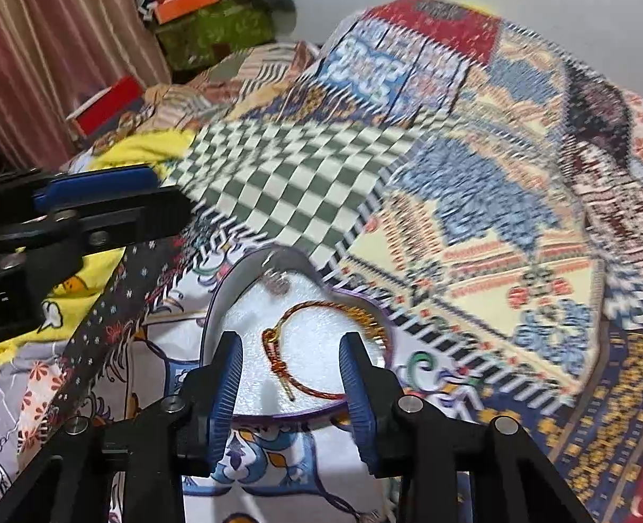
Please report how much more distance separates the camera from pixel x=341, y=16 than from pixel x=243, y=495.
The camera's distance to pixel x=341, y=16 is greater than its distance to pixel x=243, y=495 by 41.4 in.
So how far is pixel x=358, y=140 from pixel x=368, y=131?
Measured in 3D, the distance from pixel x=358, y=140 to pixel x=368, y=131 is 0.7 in.
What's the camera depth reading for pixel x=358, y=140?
The depth of pixel x=358, y=140 is 9.7 in.
